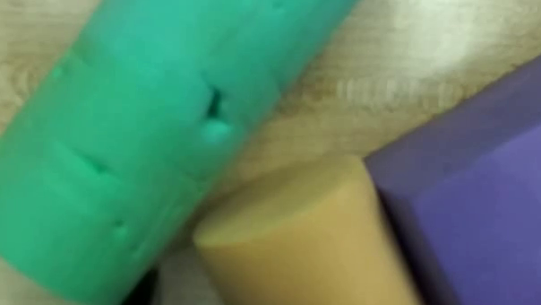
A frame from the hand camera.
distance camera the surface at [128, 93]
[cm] 10.8
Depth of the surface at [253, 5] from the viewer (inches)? 4.3
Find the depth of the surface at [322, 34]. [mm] 119
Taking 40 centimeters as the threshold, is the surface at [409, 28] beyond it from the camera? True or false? False
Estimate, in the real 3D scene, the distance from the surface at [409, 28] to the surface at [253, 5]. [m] 0.055
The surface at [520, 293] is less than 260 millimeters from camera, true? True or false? True
